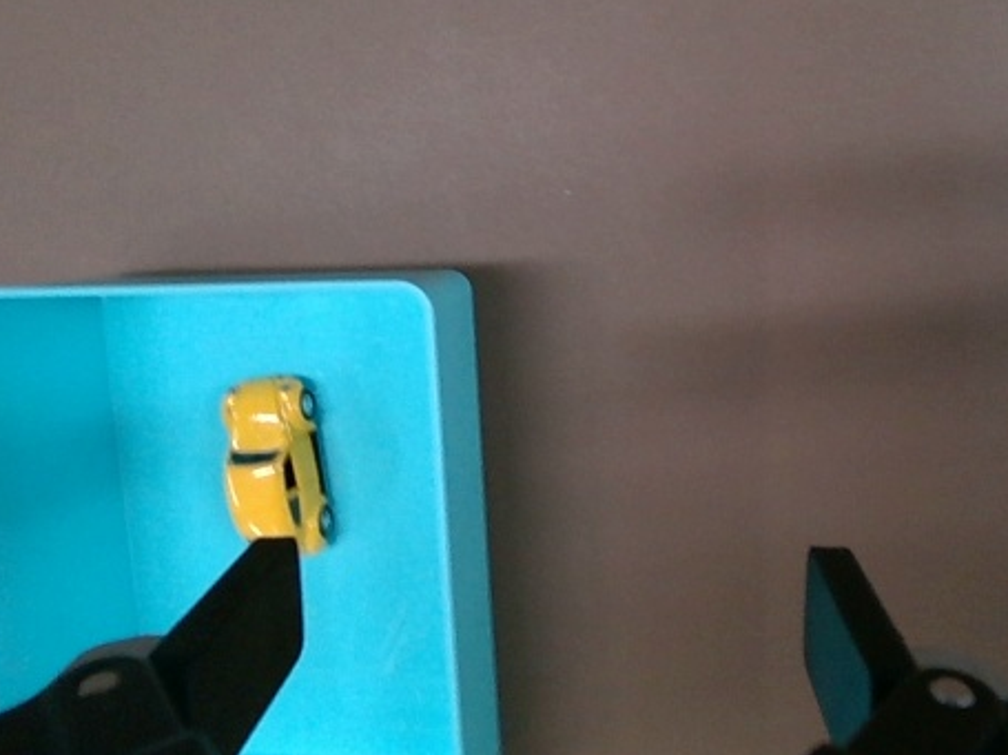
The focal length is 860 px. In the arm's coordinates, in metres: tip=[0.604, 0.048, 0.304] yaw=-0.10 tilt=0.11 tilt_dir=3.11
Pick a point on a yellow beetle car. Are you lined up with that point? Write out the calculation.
Yellow beetle car: pixel (275, 488)
Where the gripper would land: (652, 331)
Gap right in the image ≈ -0.203 m
Gap up in the image ≈ -0.081 m
Image right, in the arm's axes = (cos(yaw), sin(yaw)) = (cos(-0.10), sin(-0.10)) = (0.995, -0.100)
Image up, in the arm's axes = (-sin(yaw), cos(yaw)) = (0.100, 0.995)
Move = gap right × image right + gap up × image up = -0.203 × (0.995, -0.100) + (-0.081) × (0.100, 0.995) = (-0.210, -0.060) m
Goal = tip + move = (0.604, 0.048) + (-0.210, -0.060) = (0.394, -0.012) m
Length of the move = √((-0.210)² + (-0.060)²) = 0.218 m
Lined up (within 0.02 m)? 0.218 ≥ 0.02, so no
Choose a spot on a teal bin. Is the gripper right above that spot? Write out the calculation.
Teal bin: pixel (83, 392)
Where the gripper would land: (652, 331)
Gap right in the image ≈ -0.321 m
Gap up in the image ≈ -0.032 m
Image right, in the arm's axes = (cos(yaw), sin(yaw)) = (cos(-0.10), sin(-0.10)) = (0.995, -0.100)
Image up, in the arm's axes = (-sin(yaw), cos(yaw)) = (0.100, 0.995)
Move = gap right × image right + gap up × image up = -0.321 × (0.995, -0.100) + (-0.032) × (0.100, 0.995) = (-0.323, 0.000) m
Goal = tip + move = (0.604, 0.048) + (-0.323, 0.000) = (0.281, 0.048) m
Length of the move = √((-0.323)² + 0.000²) = 0.323 m
Lined up (within 0.02 m)? 0.323 ≥ 0.02, so no
